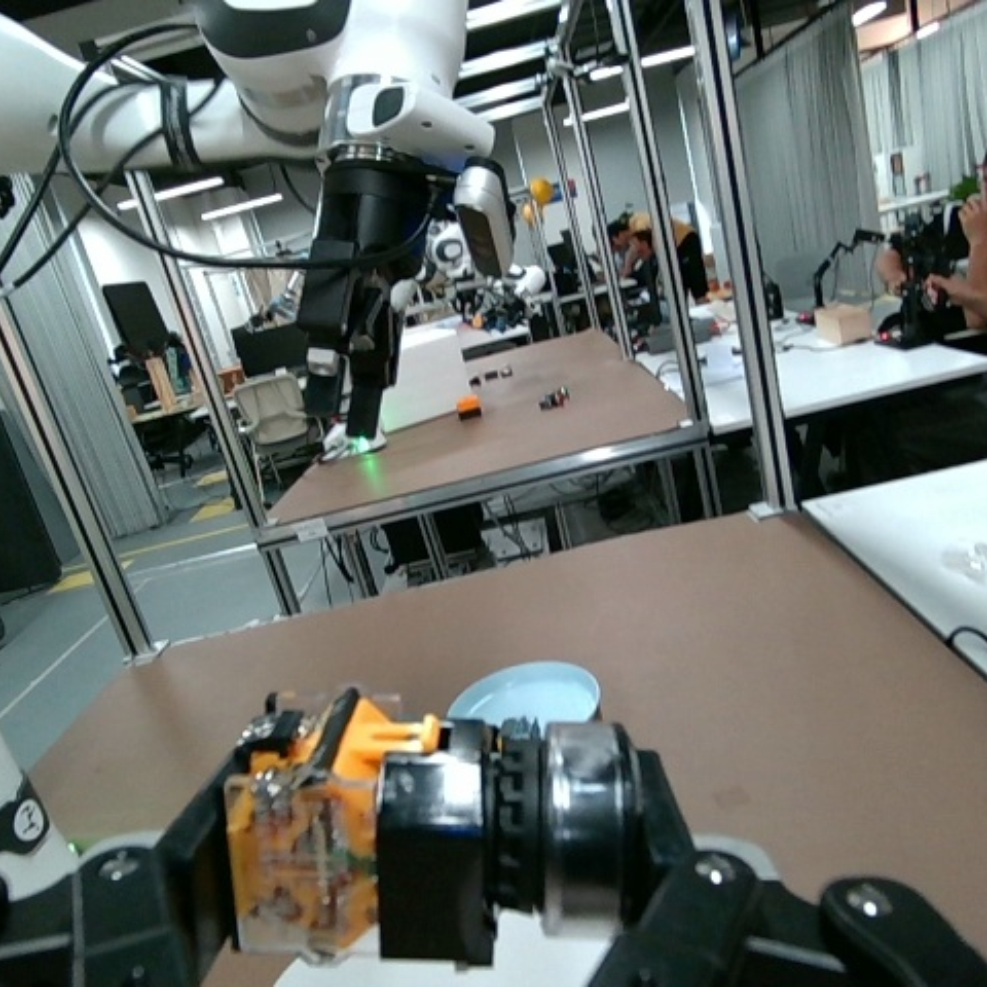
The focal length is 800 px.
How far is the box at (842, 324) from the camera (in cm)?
247.5
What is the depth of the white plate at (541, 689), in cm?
98.0
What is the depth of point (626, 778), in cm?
13.2
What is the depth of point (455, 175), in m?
0.501
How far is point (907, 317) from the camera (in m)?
2.332
